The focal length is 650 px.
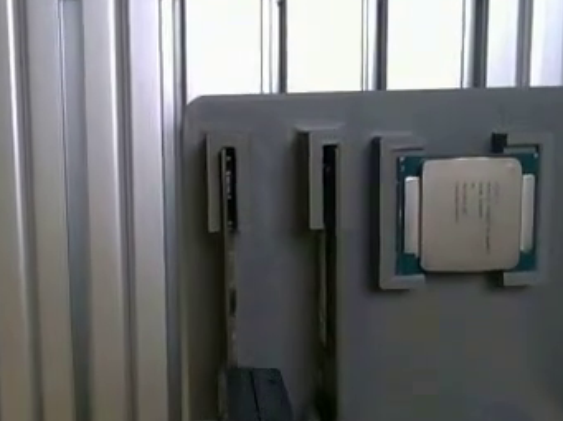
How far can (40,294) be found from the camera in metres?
0.26

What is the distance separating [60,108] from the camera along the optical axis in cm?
25.1

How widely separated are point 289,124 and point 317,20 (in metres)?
0.04

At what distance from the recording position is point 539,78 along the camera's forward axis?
0.27 metres

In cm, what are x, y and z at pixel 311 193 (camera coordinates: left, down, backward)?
(-1.0, -0.6, -23.4)

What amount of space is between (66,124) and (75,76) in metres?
0.02

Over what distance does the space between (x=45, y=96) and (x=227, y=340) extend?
12.1cm

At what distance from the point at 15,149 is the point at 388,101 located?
148 millimetres

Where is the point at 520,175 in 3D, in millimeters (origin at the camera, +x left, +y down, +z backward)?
(-87, -13, -252)

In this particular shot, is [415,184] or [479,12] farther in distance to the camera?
[479,12]

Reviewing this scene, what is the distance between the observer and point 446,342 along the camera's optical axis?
0.27 meters

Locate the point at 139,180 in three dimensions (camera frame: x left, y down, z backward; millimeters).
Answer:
(57, -12, -257)

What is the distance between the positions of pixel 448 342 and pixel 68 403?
15.8cm

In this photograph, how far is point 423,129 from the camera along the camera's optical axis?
26.0 cm

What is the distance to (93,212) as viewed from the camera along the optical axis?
0.26 metres

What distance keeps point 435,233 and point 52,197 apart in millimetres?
150

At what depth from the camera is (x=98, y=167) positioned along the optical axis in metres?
0.25

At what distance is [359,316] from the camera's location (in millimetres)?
265

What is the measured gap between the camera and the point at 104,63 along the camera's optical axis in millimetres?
251
